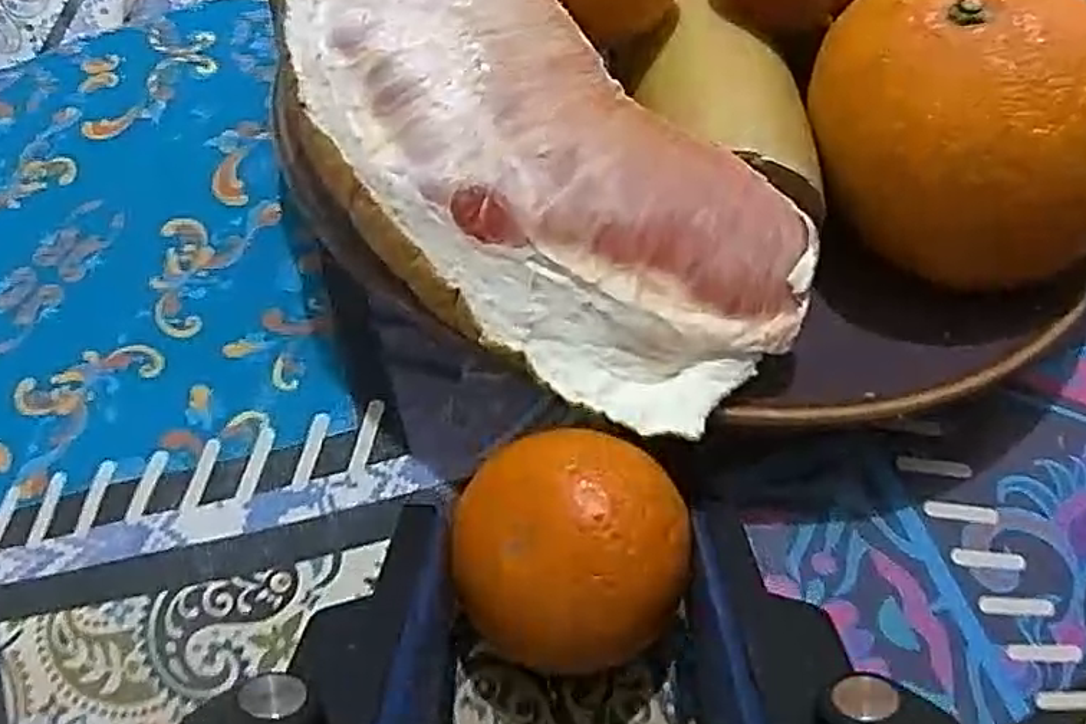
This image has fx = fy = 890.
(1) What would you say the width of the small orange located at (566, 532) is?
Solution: 1.2 inches
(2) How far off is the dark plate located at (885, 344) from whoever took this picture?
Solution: 6.0 inches
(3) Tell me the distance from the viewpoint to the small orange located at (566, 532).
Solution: 4.2 inches
